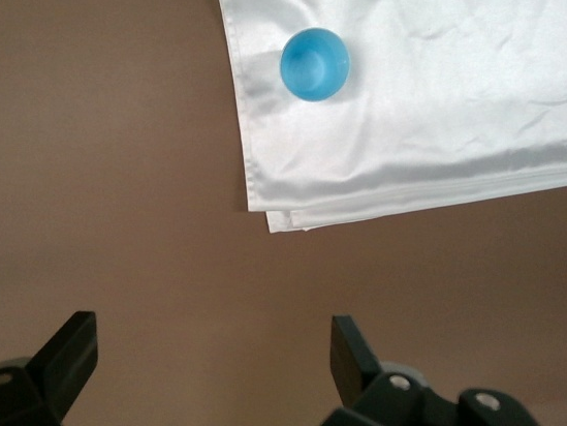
> In the gripper frame, how far must I translate up or down so I'm aligned with the cup?
161 mm up
> What's the left-right separation from the fingertips to the cup?
89 mm to the right
> remaining end effector advance to the cup?
About 268 mm
